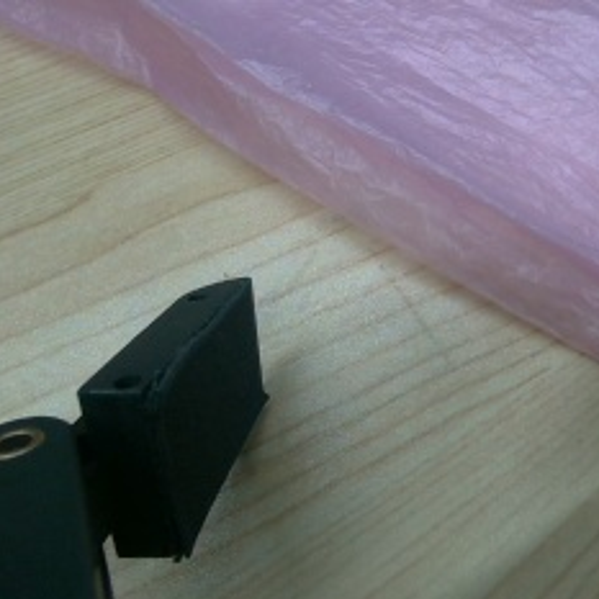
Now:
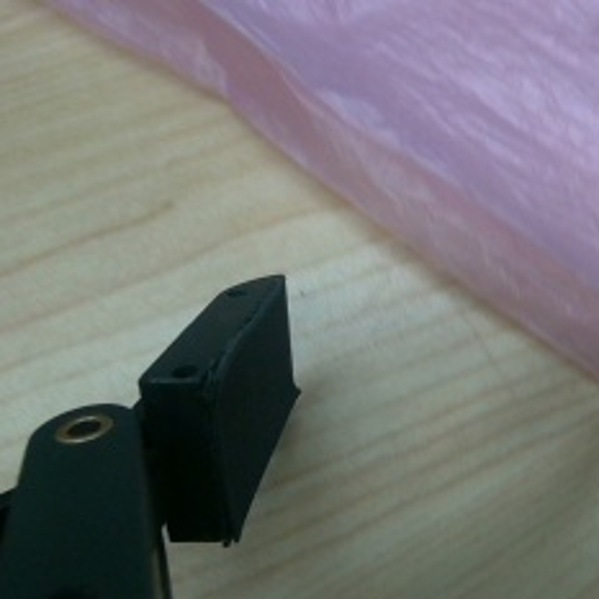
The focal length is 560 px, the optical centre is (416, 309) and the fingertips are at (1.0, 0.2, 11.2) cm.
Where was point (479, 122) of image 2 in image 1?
[413, 92]
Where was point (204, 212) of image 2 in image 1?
[124, 200]
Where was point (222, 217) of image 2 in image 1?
[142, 204]
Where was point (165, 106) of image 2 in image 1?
[81, 98]
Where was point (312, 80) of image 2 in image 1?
[237, 57]
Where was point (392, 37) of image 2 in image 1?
[318, 12]
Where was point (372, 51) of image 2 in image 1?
[298, 27]
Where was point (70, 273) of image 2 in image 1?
out of view
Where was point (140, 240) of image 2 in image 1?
[56, 235]
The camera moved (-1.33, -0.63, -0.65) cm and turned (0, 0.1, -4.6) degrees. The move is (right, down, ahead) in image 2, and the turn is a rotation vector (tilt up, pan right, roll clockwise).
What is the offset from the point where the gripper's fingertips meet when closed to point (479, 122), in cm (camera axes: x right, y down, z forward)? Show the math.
In image 1: (413, 92)
Lens distortion: small
Without the rotation = (413, 92) rotated by (0, -0.1, 4.6) degrees = (429, 92)
Shift in x = 429 - 479 = -50 px
Pixels from centre = 429 - 416 = 13 px
Depth = (focal length * move right - pixels from centre * move ahead) / shift = (560 * (-1.33) - 13 * (-0.65)) / (-50) = (-744.8 - (-8.45)) / (-50) = -736.35 / (-50) = 14.7 cm
Right of the camera = (x - centre x) * depth / focal length = (479 - 416) * 14.7 / 560 = 1.7 cm
Down from the camera = (y - centre y) * depth / focal length = (122 - 309) * 14.7 / 560 = -4.9 cm
Offset = (right, down, depth) - fingertips = (1.7, -4.9, 14.7) - (1.0, 0.2, 11.2) = (0.7, -5.1, 3.5) cm
Between the fingers? no
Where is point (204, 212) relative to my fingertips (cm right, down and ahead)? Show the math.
In image 1: (124, 200)
Lens distortion: small
Without the rotation = (124, 200) rotated by (0, -0.1, 4.6) degrees = (132, 177)
Shift in x = 132 - 204 = -72 px
Pixels from centre = 132 - 416 = -284 px
Depth = (focal length * move right - pixels from centre * move ahead) / shift = (560 * (-1.33) - (-284) * (-0.65)) / (-72) = (-744.8 - 184.6) / (-72) = -929.4 / (-72) = 12.9 cm
Right of the camera = (x - centre x) * depth / focal length = (204 - 416) * 12.9 / 560 = -4.9 cm
Down from the camera = (y - centre y) * depth / focal length = (212 - 309) * 12.9 / 560 = -2.2 cm
Offset = (right, down, depth) - fingertips = (-4.9, -2.2, 12.9) - (1.0, 0.2, 11.2) = (-5.9, -2.4, 1.7) cm
Between the fingers? no
